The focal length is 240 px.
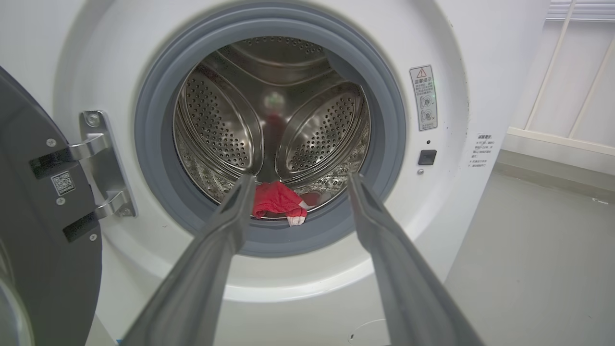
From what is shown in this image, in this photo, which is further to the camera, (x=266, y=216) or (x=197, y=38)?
(x=266, y=216)

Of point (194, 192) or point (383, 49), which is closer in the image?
point (383, 49)

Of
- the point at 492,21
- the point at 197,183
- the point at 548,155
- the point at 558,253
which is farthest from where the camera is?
the point at 548,155

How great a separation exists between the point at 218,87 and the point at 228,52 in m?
0.092

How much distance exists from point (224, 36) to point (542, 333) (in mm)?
923

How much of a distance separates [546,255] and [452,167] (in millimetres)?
836

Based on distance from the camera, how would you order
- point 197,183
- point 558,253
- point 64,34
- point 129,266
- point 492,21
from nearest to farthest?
1. point 64,34
2. point 492,21
3. point 129,266
4. point 197,183
5. point 558,253

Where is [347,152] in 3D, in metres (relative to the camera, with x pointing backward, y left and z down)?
(-0.710, -0.122, -0.045)

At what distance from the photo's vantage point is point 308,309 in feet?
1.367

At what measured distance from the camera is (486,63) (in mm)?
260

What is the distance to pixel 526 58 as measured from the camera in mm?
262

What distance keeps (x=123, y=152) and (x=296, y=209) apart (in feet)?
0.891

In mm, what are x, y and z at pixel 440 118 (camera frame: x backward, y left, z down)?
(-304, -174, -63)

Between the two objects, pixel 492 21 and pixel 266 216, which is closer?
pixel 492 21

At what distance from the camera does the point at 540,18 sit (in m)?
0.244

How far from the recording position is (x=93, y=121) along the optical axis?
254 mm

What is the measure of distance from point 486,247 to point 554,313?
0.253m

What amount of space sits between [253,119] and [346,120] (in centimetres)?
26.9

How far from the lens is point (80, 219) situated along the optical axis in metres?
0.246

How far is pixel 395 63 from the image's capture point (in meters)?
0.267

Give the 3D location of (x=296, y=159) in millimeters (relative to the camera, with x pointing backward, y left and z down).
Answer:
(-734, 30, -22)

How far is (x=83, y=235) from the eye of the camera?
24.5 cm

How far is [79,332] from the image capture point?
0.808ft
